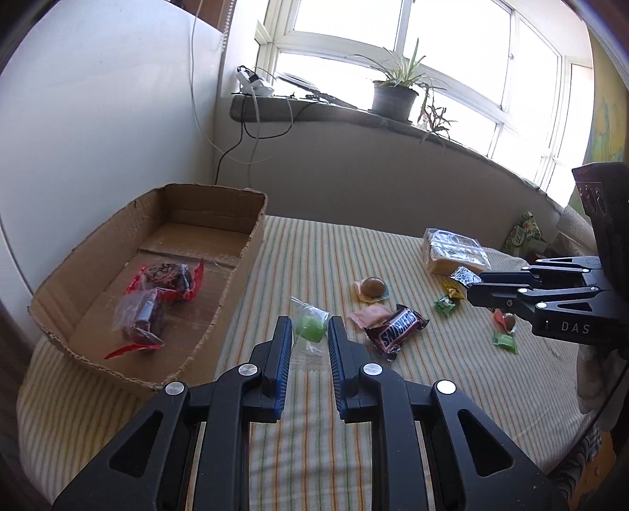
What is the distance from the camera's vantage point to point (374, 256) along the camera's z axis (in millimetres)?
333

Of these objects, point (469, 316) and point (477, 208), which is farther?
point (477, 208)

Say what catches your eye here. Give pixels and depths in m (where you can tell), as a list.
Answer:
- cardboard box (236, 283)
- potted plant (394, 97): 0.555 m
- clear wrapper (311, 328)

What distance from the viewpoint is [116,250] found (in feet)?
0.702

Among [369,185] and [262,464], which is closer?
[262,464]

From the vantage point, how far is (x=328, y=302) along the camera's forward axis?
9.85 inches

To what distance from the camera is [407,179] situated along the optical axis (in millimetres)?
665

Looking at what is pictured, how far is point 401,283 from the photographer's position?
29.6 cm

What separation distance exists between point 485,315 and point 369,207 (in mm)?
513

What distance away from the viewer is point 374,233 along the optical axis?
388 millimetres

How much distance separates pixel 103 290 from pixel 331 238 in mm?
309

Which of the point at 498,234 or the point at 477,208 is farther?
the point at 498,234

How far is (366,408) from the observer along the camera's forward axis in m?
0.064

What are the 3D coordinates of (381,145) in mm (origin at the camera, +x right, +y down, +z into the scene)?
(201, -328, 609)

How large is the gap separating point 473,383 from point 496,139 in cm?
185.2

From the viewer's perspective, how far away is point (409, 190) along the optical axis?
2.249ft

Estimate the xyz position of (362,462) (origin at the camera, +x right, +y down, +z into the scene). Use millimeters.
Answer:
(36, 140, 121)

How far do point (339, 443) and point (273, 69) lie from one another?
1.473 meters
